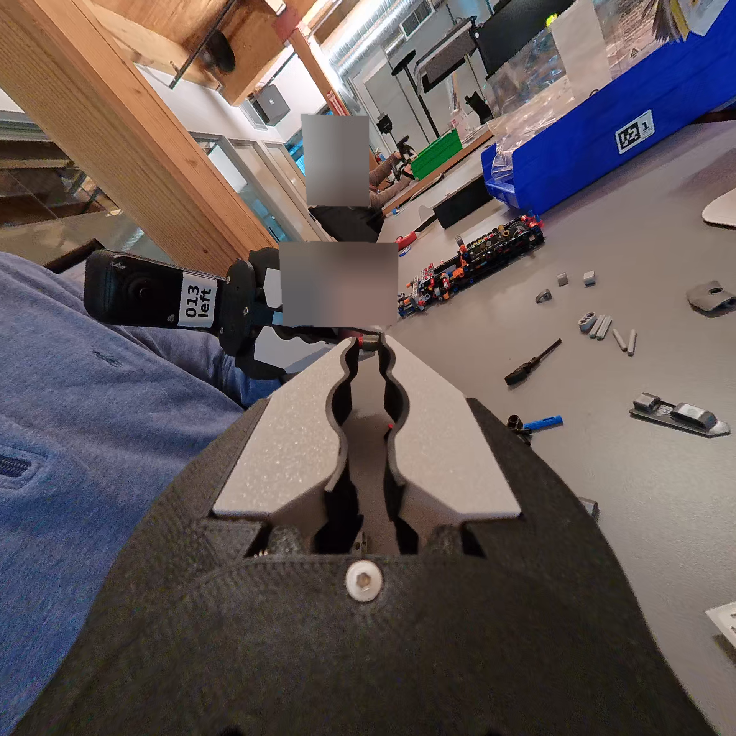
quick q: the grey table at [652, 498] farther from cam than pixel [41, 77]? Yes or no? No.
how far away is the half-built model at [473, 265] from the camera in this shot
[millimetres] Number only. 434
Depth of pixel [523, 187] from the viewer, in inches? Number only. 17.6
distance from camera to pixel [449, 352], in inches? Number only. 13.8
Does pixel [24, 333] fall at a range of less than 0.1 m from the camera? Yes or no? No.
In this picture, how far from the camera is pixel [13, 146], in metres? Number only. 2.261
